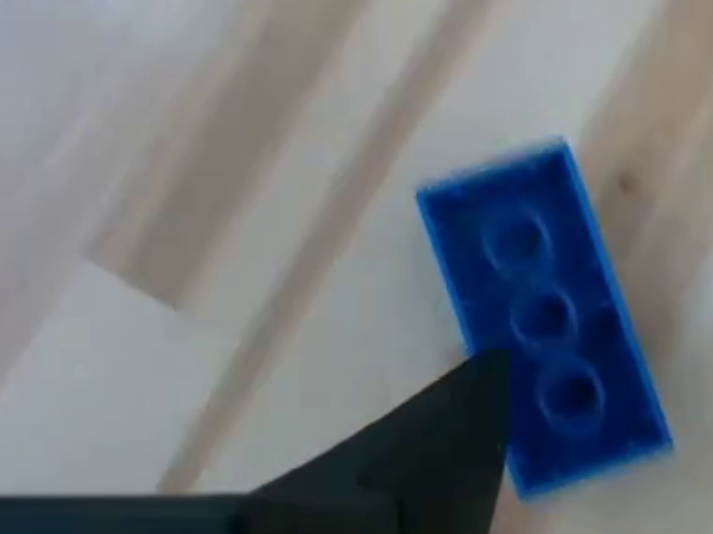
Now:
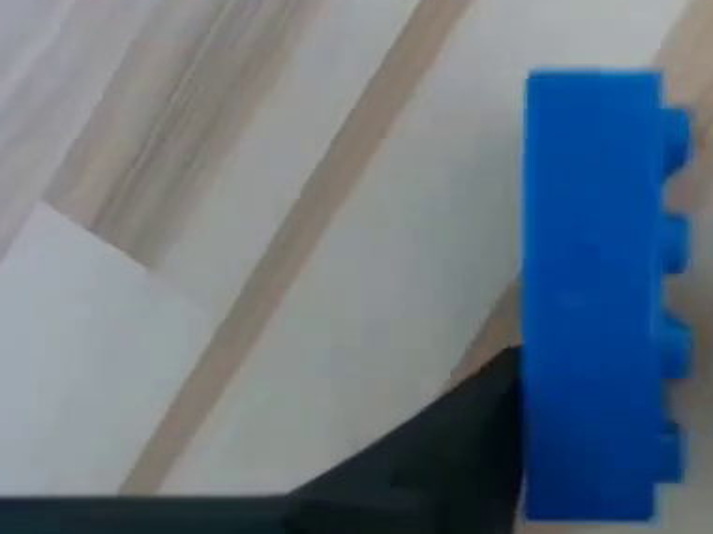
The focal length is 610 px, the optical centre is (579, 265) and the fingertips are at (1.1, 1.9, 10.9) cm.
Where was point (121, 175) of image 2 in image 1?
[149, 231]
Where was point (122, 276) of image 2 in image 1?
[152, 317]
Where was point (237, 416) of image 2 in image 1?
[251, 432]
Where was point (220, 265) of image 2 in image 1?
[235, 304]
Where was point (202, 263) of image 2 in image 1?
[220, 303]
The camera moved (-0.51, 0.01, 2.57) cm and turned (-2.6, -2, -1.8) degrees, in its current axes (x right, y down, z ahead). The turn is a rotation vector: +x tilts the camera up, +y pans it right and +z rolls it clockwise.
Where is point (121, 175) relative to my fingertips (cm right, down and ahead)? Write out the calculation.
Match in image 1: (149, 231)
Lens distortion: small
Without the rotation = (149, 231) rotated by (2.6, 2, 1.8) degrees = (180, 191)
Parallax in x = 180 - 121 = 59 px
Pixels from centre = 180 - 579 = -399 px
Depth = (focal length * move right - pixels from centre * move ahead) / parallax = (610 * (-0.51) - (-399) * 2.57) / 59 = (-311.1 - (-1025.43)) / 59 = 714.33 / 59 = 12.1 cm
Right of the camera = (x - centre x) * depth / focal length = (121 - 579) * 12.1 / 610 = -9.1 cm
Down from the camera = (y - centre y) * depth / focal length = (175 - 265) * 12.1 / 610 = -1.8 cm
From the fingertips = (right, down, depth) - fingertips = (-9.1, -1.8, 12.1) - (1.1, 1.9, 10.9) = (-10.2, -3.7, 1.2) cm
Would the fingertips close on that exact spot? no
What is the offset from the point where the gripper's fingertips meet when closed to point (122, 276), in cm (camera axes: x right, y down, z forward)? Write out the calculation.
Match in image 1: (152, 317)
Lens distortion: small
Without the rotation = (152, 317) rotated by (2.6, 2, 1.8) degrees = (183, 276)
Parallax in x = 183 - 122 = 61 px
Pixels from centre = 183 - 579 = -396 px
Depth = (focal length * move right - pixels from centre * move ahead) / parallax = (610 * (-0.51) - (-396) * 2.57) / 61 = (-311.1 - (-1017.72)) / 61 = 706.62 / 61 = 11.6 cm
Right of the camera = (x - centre x) * depth / focal length = (122 - 579) * 11.6 / 610 = -8.7 cm
Down from the camera = (y - centre y) * depth / focal length = (276 - 265) * 11.6 / 610 = 0.2 cm
From the fingertips = (right, down, depth) - fingertips = (-8.7, 0.2, 11.6) - (1.1, 1.9, 10.9) = (-9.8, -1.7, 0.7) cm
Would the fingertips close on that exact spot? no
